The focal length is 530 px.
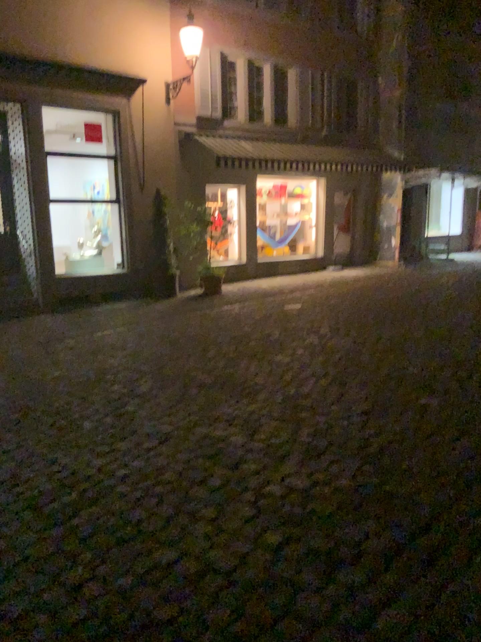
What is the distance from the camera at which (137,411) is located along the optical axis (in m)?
4.48

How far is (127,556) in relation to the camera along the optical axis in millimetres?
2488

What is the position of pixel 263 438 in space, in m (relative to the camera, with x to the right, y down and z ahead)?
(0.17, 0.88, 3.76)

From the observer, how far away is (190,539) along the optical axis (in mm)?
2596

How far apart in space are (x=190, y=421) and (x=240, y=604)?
211 cm

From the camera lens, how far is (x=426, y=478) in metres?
2.99

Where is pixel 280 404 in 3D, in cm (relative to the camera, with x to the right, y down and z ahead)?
(35, 75, 447)

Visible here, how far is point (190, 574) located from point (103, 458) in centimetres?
147

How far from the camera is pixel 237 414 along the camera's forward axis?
14.1 ft

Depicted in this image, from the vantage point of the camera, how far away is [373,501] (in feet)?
9.23

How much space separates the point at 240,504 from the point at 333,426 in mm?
1214

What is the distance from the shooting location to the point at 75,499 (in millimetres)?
3080

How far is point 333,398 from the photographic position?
14.7ft

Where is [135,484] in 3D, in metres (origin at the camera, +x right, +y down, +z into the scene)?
(-0.63, 1.03, 3.21)

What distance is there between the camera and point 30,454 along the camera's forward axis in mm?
3783

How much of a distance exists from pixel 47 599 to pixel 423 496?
1.87 m
